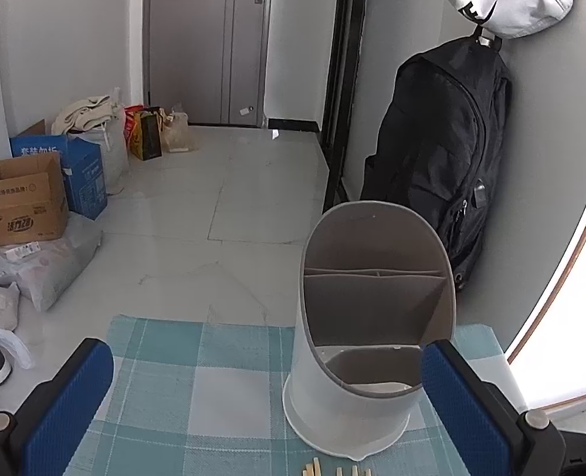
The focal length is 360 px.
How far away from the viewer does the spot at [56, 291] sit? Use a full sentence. Along the camera's viewing axis, the spot at [56, 291] is 85.1 centimeters out.
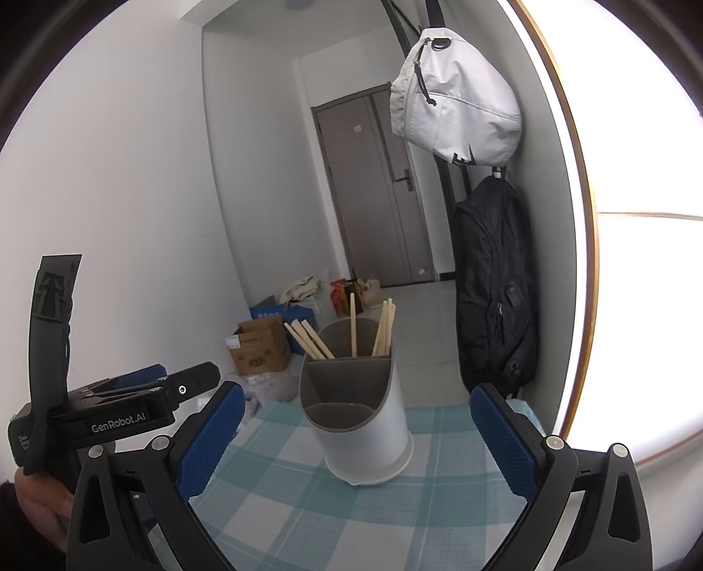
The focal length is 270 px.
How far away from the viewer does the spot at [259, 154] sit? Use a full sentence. Along the camera's viewing axis, the spot at [259, 154] is 160.2 centimeters out.
